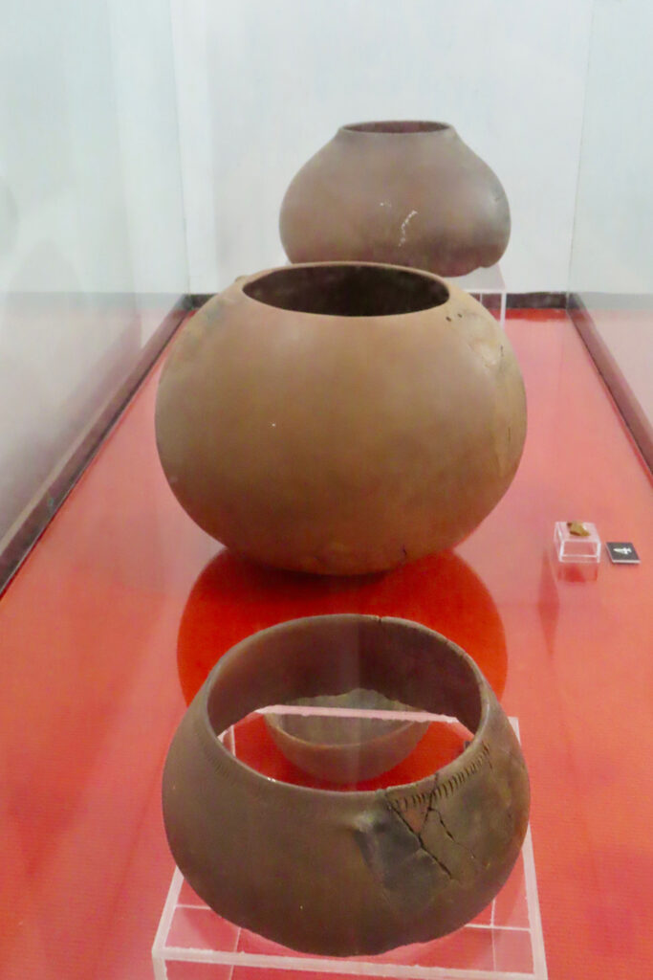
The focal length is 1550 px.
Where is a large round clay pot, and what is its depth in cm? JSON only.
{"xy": [340, 415], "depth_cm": 121.5}
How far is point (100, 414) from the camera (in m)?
1.770
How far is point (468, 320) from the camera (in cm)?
128.6
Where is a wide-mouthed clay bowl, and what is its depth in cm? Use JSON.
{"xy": [338, 832], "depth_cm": 89.3}
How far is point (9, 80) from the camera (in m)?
1.504
